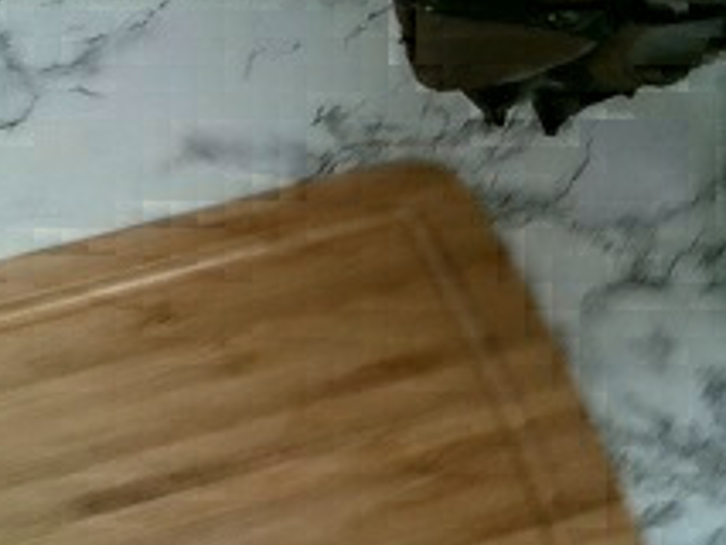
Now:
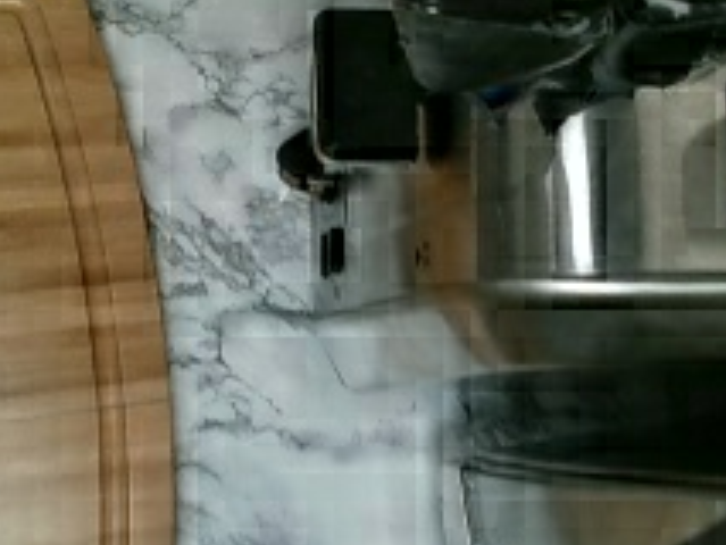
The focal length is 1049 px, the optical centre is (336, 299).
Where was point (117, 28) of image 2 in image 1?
[505, 221]
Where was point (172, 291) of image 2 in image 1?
[640, 520]
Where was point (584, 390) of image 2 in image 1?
out of view
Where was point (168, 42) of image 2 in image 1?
[563, 224]
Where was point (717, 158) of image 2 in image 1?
out of view
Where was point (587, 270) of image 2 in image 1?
out of view
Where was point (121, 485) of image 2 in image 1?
out of view
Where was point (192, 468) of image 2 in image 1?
out of view
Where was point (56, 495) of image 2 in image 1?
out of view
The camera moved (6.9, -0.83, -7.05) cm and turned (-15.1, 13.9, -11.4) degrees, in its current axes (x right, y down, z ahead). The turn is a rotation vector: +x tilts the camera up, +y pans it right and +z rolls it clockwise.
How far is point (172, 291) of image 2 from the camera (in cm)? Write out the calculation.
Same point in image 1: (640, 520)
Lens distortion: small
Without the rotation = (640, 520) rotated by (15.1, -13.9, 11.4) degrees = (354, 266)
Shift in x = 354 - 172 = 182 px
Pixels from centre = 354 - 336 = 18 px
Depth = (focal length * move right - pixels from centre * move ahead) / shift = (1049 * 6.9 - 18 * (-7.05)) / 182 = (7238.1 - (-126.9)) / 182 = 7365 / 182 = 40.5 cm
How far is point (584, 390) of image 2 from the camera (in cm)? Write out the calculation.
Same point in image 1: out of view, so can't triangulate
Depth ≈ 44.1 cm
